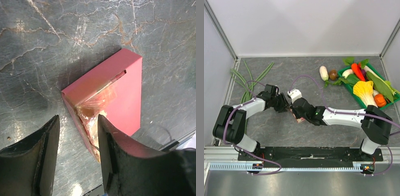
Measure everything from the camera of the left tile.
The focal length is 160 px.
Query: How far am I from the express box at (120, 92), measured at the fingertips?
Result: The express box at (120, 92) is located 1.9 in from the end effector's fingertips.
